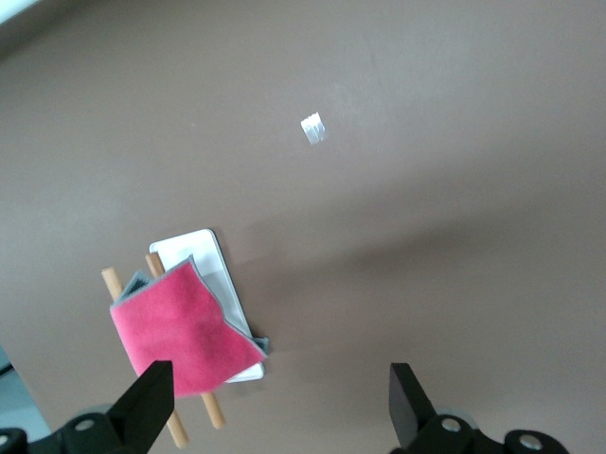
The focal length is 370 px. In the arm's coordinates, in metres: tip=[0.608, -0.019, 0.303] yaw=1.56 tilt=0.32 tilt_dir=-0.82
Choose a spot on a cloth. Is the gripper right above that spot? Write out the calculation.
Cloth: at (182, 336)
Spot straight below the gripper: (356, 204)
Offset right in the picture ≈ -0.192 m
Offset up in the picture ≈ -0.140 m
Picture right, in the arm's axes = (cos(yaw), sin(yaw)) = (cos(1.56), sin(1.56)) = (0.011, 1.000)
Picture up, in the arm's axes = (-sin(yaw), cos(yaw)) = (-1.000, 0.011)
Move = offset right · picture right + offset up · picture up = -0.192 · (0.011, 1.000) + (-0.140) · (-1.000, 0.011) = (0.138, -0.194) m
New position = tip + move = (0.608, -0.019) + (0.138, -0.194) = (0.746, -0.213) m
Length of the move = √(0.138² + (-0.194)²) = 0.238 m
Lined up (within 0.02 m)? 0.238 ≥ 0.02, so no
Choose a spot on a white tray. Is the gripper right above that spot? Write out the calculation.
White tray: at (210, 260)
Spot straight below the gripper: (356, 204)
Offset right in the picture ≈ -0.204 m
Offset up in the picture ≈ -0.087 m
Picture right, in the arm's axes = (cos(yaw), sin(yaw)) = (cos(1.56), sin(1.56)) = (0.011, 1.000)
Picture up, in the arm's axes = (-sin(yaw), cos(yaw)) = (-1.000, 0.011)
Move = offset right · picture right + offset up · picture up = -0.204 · (0.011, 1.000) + (-0.087) · (-1.000, 0.011) = (0.085, -0.205) m
New position = tip + move = (0.608, -0.019) + (0.085, -0.205) = (0.693, -0.224) m
Length of the move = √(0.085² + (-0.205)²) = 0.222 m
Lined up (within 0.02 m)? 0.222 ≥ 0.02, so no
